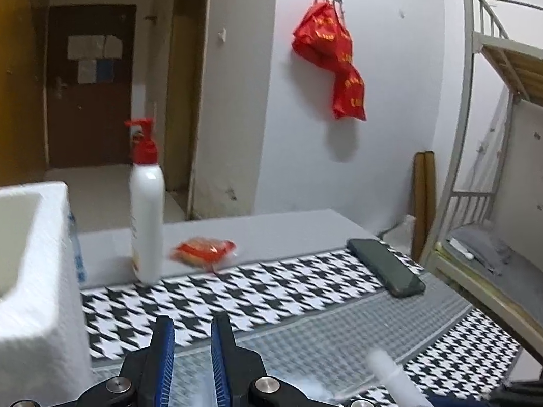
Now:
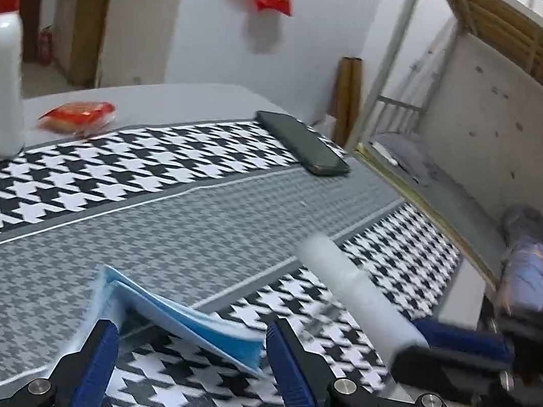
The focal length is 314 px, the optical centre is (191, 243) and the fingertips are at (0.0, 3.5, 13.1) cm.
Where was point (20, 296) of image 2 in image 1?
[179, 400]
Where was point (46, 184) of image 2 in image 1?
[188, 313]
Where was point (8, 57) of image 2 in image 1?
[155, 205]
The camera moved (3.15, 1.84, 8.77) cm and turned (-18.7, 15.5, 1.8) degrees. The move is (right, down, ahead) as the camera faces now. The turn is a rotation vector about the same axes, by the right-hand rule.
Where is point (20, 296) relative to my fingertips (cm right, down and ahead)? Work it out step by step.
Same point in image 1: (179, 400)
Lens distortion: too large to triangulate
Estimated depth ≈ 17.7 cm
Right of the camera ≈ -10.9 cm
Down from the camera ≈ 3.4 cm
Offset = (right, down, depth) - fingertips = (-10.9, 3.4, 17.7) - (0.0, 3.5, 13.1) = (-10.9, -0.1, 4.6) cm
Would closing now pinch that exact spot? no
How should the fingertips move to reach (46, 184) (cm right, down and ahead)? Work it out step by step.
Same point in image 1: (188, 313)
Lens distortion: too large to triangulate
Estimated depth ≈ 25.6 cm
Right of the camera ≈ -12.9 cm
Down from the camera ≈ -5.3 cm
Offset = (right, down, depth) - fingertips = (-12.9, -5.3, 25.6) - (0.0, 3.5, 13.1) = (-12.9, -8.8, 12.5) cm
Would closing now pinch that exact spot? no
